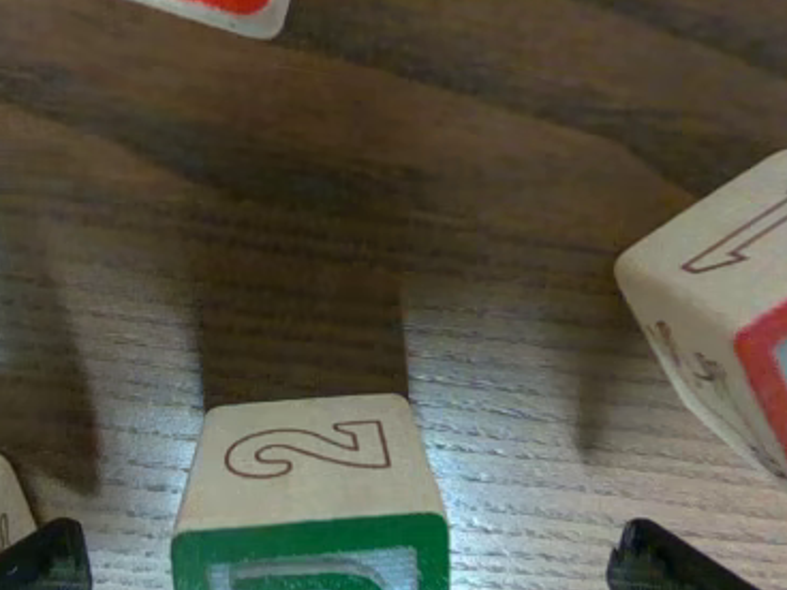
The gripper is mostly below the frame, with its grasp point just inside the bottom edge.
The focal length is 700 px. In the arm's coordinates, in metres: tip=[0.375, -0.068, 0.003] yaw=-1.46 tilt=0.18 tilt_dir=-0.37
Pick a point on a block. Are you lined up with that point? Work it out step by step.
Block: at (313, 529)
Spot straight below the gripper: (337, 560)
Error right in the picture ≈ -0.004 m
Error up in the picture ≈ 0.018 m
Picture right, in the arm's axes = (cos(yaw), sin(yaw)) = (cos(-1.46), sin(-1.46)) = (0.111, -0.994)
Picture up, in the arm's axes = (-sin(yaw), cos(yaw)) = (0.994, 0.111)
Move = error right * picture right + error up * picture up = -0.004 * (0.111, -0.994) + 0.018 * (0.994, 0.111) = (0.017, 0.006) m
Goal = tip + move = (0.375, -0.068) + (0.017, 0.006) = (0.392, -0.062) m
Distance to move = sqrt(0.017^2 + 0.006^2) = 0.018 m
Lined up (within 0.02 m)? 0.018 < 0.02, so yes
